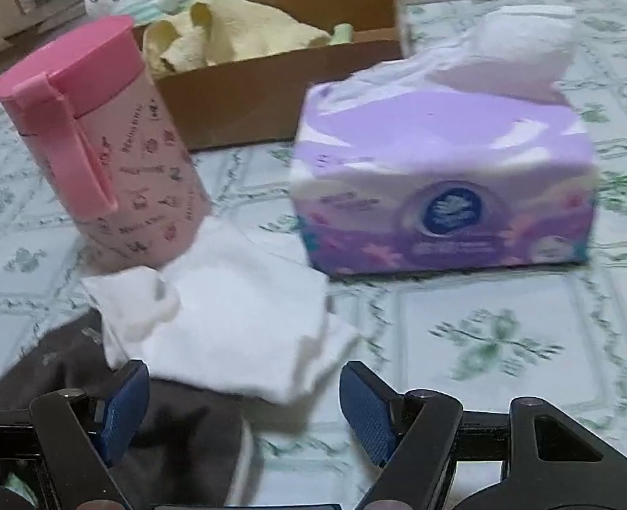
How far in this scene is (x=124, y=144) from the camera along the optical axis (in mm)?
240

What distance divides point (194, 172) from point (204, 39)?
156 mm

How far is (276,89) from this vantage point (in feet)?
1.05

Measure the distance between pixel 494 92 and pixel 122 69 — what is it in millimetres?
182

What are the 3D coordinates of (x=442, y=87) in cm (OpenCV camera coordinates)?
(6.0, -7.5, 20.8)

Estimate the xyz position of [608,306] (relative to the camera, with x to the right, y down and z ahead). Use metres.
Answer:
(0.133, 0.022, 0.190)

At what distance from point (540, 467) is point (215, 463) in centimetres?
11.9

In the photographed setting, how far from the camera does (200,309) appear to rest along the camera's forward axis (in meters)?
0.21

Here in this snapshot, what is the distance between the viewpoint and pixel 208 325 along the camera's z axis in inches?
7.82

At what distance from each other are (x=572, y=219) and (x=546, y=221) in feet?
0.04

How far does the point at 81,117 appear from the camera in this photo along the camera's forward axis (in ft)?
0.71

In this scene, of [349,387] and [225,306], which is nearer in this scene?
[349,387]

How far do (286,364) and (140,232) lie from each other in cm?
13.9

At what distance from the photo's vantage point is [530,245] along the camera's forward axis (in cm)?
20.5

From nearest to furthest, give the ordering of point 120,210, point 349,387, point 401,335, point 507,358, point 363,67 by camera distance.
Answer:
point 349,387 → point 507,358 → point 401,335 → point 120,210 → point 363,67

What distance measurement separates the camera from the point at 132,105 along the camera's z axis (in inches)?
9.32

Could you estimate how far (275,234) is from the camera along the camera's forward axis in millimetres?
280

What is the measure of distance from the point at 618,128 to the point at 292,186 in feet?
0.77

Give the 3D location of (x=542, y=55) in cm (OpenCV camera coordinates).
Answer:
(10.3, -8.6, 18.6)

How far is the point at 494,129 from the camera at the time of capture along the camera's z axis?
7.51 inches

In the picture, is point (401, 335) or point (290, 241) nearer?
point (401, 335)

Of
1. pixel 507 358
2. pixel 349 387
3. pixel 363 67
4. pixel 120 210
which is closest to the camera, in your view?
pixel 349 387
